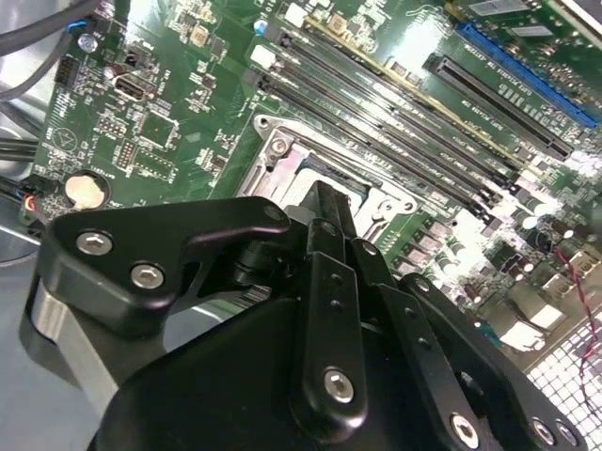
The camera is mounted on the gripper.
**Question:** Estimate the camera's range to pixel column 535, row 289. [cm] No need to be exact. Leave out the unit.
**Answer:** 23

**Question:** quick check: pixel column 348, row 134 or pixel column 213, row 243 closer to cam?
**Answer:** pixel column 213, row 243

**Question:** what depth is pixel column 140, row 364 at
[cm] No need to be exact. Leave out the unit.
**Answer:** 7

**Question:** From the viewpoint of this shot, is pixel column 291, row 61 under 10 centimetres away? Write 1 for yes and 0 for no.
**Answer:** 0

